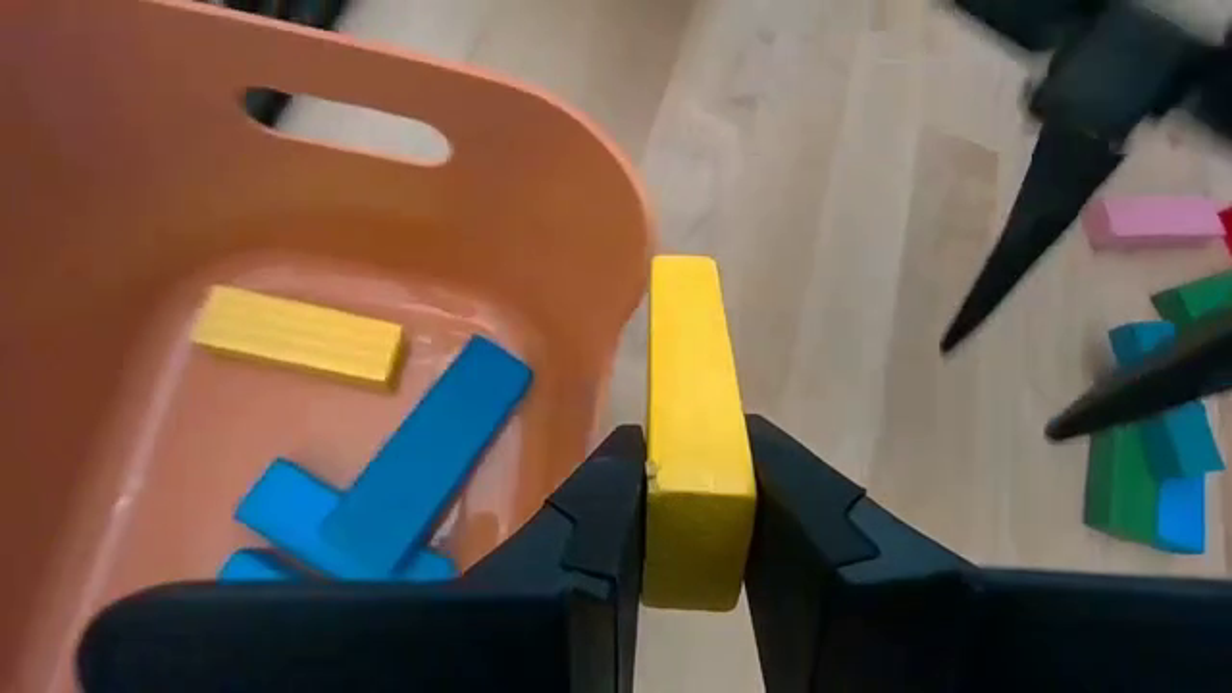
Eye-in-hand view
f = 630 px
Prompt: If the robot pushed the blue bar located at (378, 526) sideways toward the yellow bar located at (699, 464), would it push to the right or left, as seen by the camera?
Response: right

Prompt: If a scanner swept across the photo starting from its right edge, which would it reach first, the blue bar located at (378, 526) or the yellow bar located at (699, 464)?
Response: the yellow bar

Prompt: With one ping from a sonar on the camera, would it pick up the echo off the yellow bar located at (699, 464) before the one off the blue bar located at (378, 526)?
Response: yes

